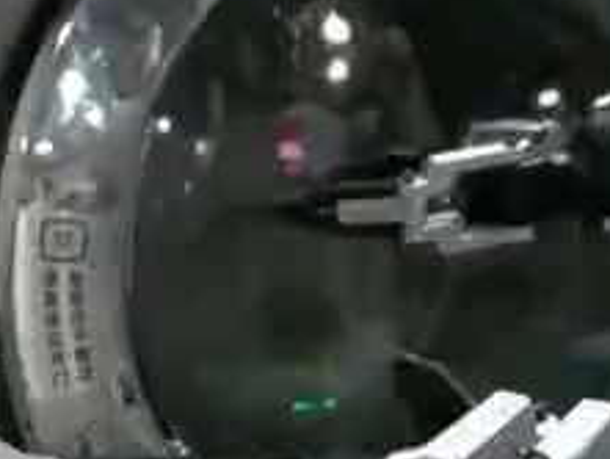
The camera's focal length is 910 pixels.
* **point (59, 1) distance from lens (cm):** 51
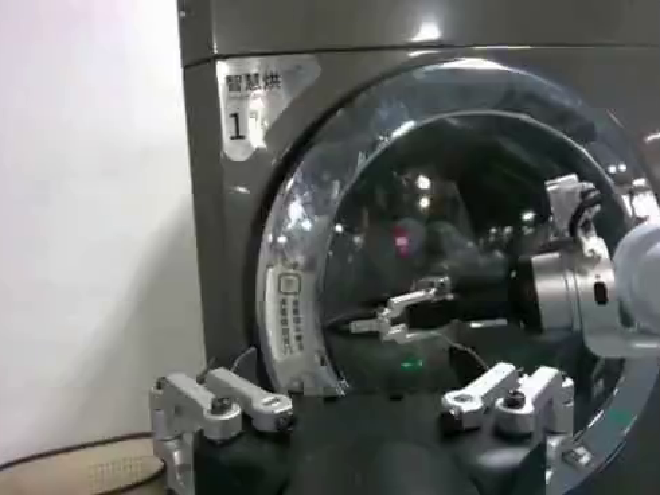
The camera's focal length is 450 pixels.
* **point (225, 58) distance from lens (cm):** 53
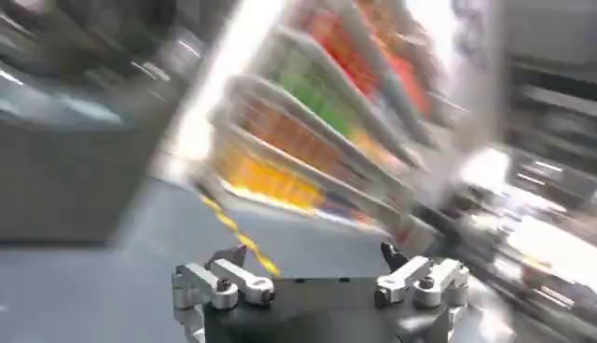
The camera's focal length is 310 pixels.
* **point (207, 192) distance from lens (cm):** 173
